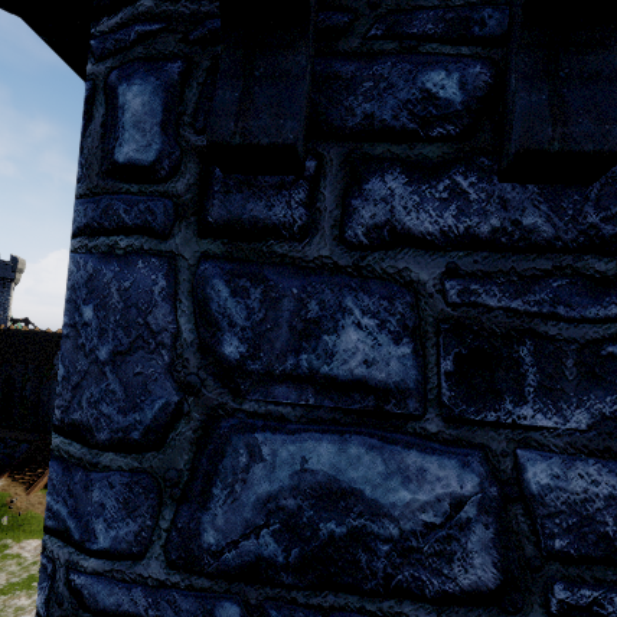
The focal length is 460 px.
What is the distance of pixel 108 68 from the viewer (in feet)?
6.50

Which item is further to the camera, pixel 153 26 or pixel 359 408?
pixel 153 26

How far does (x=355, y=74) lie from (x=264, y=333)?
1005 millimetres

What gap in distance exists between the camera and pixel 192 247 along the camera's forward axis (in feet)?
5.81

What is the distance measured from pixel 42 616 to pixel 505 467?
189 cm

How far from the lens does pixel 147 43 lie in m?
1.90

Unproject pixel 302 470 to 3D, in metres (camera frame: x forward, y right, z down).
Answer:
(1.61, -0.02, 0.59)

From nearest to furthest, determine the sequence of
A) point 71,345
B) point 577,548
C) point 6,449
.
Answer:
point 577,548, point 71,345, point 6,449

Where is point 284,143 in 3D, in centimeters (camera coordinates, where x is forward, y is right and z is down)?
(157, -8, -53)

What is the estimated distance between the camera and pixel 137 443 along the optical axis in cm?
170

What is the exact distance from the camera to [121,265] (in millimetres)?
1796

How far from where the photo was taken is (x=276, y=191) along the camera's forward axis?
5.77 feet

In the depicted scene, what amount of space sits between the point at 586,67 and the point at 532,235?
53 cm

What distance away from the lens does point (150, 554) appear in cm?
163

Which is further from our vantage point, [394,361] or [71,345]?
[71,345]

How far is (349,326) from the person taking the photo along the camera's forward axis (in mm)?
1658

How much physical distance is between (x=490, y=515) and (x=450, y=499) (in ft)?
0.47

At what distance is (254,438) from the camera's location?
64.8 inches

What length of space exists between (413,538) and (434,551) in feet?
0.28

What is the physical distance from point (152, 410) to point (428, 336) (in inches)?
41.5

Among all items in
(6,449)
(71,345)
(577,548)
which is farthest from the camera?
(6,449)

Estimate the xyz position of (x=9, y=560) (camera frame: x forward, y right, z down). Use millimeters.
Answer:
(24032, -16386, 13799)

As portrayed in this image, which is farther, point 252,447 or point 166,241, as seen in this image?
point 166,241
